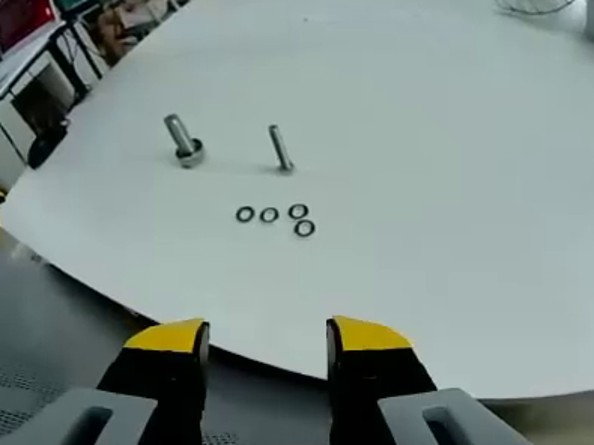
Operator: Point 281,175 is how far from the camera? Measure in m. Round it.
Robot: 0.33 m
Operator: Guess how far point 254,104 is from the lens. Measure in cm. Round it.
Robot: 41 cm
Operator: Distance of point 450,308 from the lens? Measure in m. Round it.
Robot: 0.23 m
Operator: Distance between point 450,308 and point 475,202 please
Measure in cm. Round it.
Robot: 11 cm
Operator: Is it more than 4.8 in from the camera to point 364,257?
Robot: Yes
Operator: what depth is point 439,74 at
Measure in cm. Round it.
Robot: 38 cm
